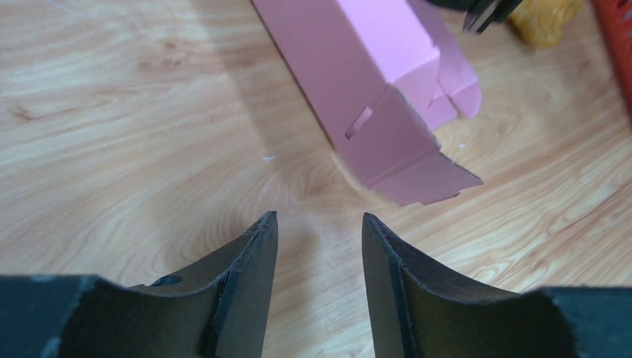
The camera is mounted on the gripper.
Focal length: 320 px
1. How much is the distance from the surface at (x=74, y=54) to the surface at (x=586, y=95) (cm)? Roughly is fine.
41 centimeters
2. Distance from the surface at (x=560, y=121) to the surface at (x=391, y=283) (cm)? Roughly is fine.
28 centimeters
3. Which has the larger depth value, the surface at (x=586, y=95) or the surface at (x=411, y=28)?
The surface at (x=586, y=95)
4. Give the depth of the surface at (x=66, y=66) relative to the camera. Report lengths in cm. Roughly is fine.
16 centimeters
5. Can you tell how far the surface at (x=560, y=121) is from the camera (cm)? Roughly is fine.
28 centimeters
